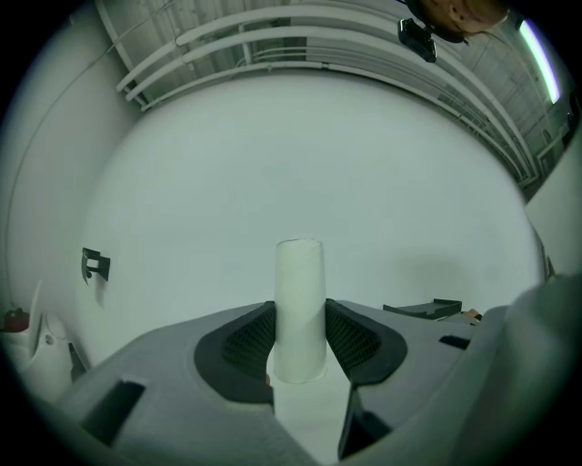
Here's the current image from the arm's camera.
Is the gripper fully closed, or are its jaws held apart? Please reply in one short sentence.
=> The gripper is not fully closed, as its jaws are held apart by the object between them.
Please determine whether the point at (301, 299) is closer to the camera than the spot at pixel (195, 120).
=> yes
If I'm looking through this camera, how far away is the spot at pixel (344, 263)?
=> about 28.3 cm
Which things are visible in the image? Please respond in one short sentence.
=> The image shows a gripper, a white cylinder, a broad white surface, small black items, pale pipes or rails, and a bright light.
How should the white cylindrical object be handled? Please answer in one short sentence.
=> It should be held steadily by its sides with only moderate pressure, so that it neither slips nor becomes deformed.
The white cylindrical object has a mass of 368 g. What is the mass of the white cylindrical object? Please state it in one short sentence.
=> The white cylindrical object has a mass of 368 g.
